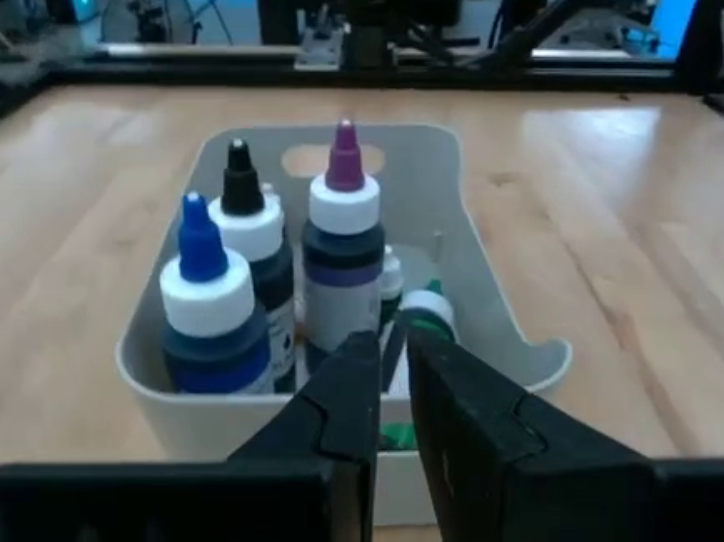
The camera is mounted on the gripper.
1. Is the tall blue-capped bottle located at (206, 306) beyond where the jaws end up after a 0.02m advance along their pointing direction? (Y/N)
Y.
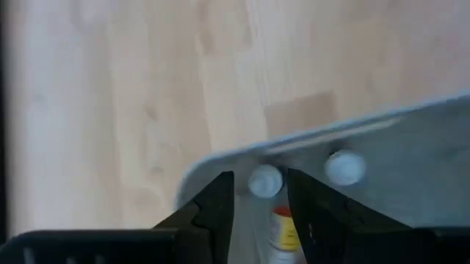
2. Is the tray located at (411, 155) beyond where the jaws end up after a 0.07m advance along their pointing direction? (Y/N)
N.
